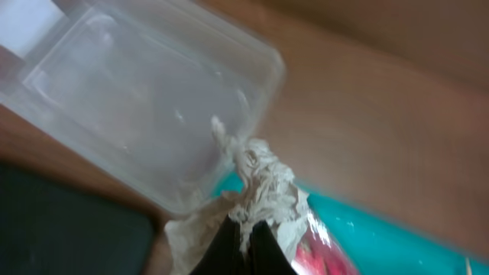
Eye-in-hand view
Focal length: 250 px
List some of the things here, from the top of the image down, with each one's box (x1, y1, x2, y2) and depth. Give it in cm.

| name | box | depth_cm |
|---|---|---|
| clear plastic container | [0, 0, 284, 213] | 34.5 |
| black object | [0, 163, 154, 275] | 29.6 |
| teal plastic package | [213, 173, 489, 275] | 30.8 |

